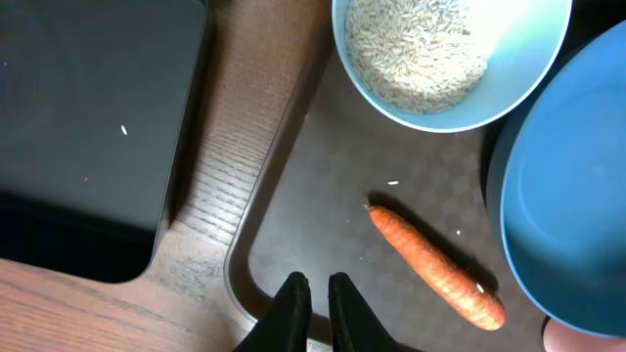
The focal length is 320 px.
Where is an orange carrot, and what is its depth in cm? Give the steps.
Pixel: (435, 266)
Endpoints: (369, 211), (501, 325)
Span in the image = √((501 - 369)² + (325 - 211)²) = 174 px
Real span ≈ 12.5 cm
Distance = focal length × real span / span in the image = 320 × 12.5 / 174 = 23.0 cm
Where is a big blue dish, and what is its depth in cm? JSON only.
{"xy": [577, 197], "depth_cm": 23.0}
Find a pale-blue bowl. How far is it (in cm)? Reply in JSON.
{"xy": [518, 59], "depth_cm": 17.7}
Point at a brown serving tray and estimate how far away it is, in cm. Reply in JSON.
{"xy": [313, 186], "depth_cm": 22.0}
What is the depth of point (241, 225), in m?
0.22
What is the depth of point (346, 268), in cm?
23.6
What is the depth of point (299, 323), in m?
0.07
